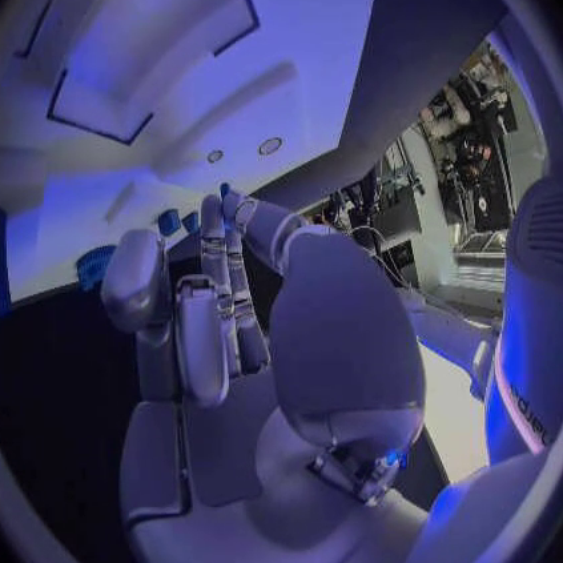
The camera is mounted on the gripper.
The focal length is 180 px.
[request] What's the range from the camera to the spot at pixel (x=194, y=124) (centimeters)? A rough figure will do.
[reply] 8 cm.
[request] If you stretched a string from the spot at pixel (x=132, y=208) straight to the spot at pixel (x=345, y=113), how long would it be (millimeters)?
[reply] 212 mm.
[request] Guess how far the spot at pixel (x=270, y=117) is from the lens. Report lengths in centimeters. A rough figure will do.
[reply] 11 cm.
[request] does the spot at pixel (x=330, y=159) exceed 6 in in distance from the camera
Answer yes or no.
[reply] Yes.
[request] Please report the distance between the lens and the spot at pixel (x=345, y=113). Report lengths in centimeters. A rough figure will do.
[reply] 14 cm.
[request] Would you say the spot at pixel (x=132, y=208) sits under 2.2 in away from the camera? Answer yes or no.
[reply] No.
